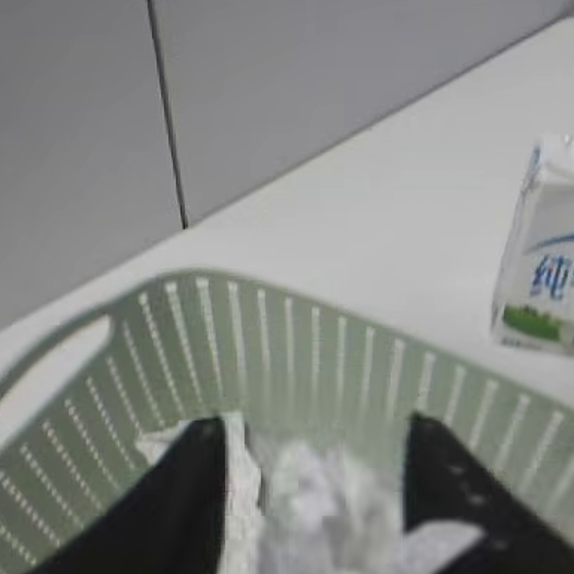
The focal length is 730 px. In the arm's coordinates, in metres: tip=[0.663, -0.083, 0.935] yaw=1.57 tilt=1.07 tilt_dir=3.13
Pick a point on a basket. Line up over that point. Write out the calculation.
Basket: at (313, 345)
Spot straight below the gripper: below the picture
Error right in the picture ~ 0.004 m
Error up in the picture ~ 0.112 m
Picture right, in the arm's axes = (cos(yaw), sin(yaw)) = (cos(1.57), sin(1.57)) = (0.001, 1.000)
Picture up, in the arm's axes = (-sin(yaw), cos(yaw)) = (-1.000, 0.001)
Move = error right * picture right + error up * picture up = 0.004 * (0.001, 1.000) + 0.112 * (-1.000, 0.001) = (-0.112, 0.004) m
Goal = tip + move = (0.663, -0.083) + (-0.112, 0.004) = (0.551, -0.079) m
Distance to move = sqrt((-0.112)**2 + 0.004**2) = 0.112 m
Lined up before the move (within 0.02 m)? 0.112 >= 0.02, so no
